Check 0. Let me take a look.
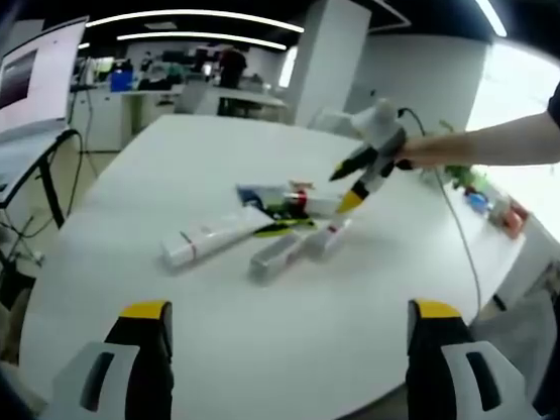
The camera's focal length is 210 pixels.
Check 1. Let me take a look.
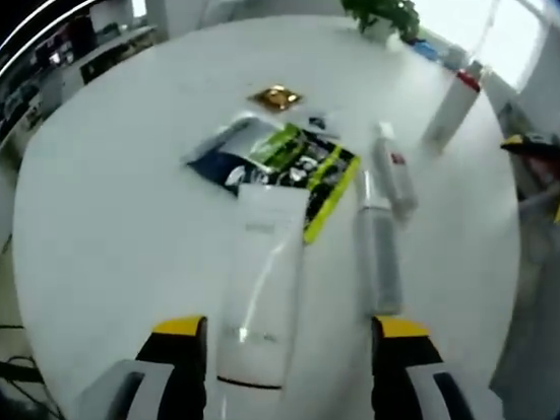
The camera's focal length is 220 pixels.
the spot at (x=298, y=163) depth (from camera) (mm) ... 213
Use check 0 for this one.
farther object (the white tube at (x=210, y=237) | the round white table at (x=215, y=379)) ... white tube
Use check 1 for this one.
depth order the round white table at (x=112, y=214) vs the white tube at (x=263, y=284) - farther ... round white table
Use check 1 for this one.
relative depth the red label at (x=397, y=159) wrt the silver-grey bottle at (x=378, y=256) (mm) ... 53
